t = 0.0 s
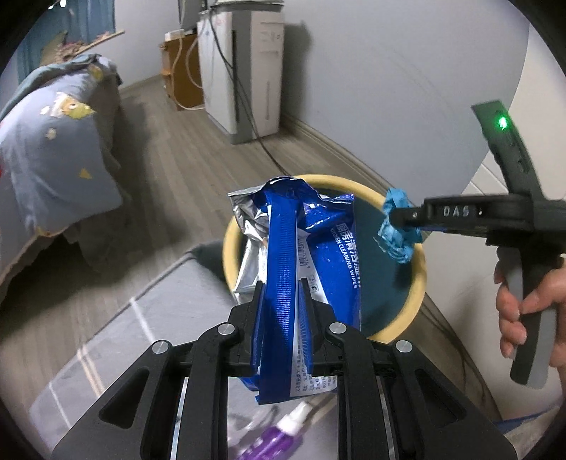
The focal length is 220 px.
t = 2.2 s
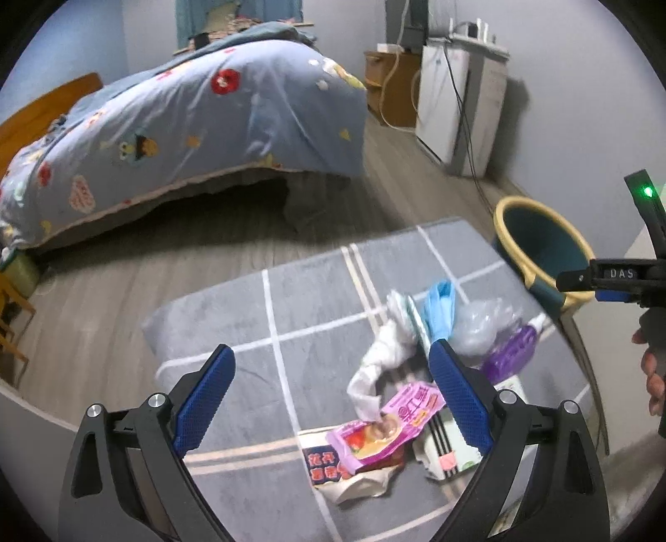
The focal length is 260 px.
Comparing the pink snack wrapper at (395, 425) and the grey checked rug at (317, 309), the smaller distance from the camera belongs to the pink snack wrapper.
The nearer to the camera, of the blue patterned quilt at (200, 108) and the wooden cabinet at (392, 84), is the blue patterned quilt.
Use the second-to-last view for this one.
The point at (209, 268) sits 28 cm from the camera.
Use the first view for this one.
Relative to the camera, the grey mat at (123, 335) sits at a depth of 20 cm.
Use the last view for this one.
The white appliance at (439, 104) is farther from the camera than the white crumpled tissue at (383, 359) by 62 cm.
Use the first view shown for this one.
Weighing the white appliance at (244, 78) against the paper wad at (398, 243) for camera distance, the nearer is the paper wad.
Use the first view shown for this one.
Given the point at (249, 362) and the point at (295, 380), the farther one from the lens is the point at (295, 380).
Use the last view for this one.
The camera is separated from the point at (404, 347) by 25 cm.
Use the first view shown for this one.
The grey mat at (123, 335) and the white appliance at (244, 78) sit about 82 cm from each other.
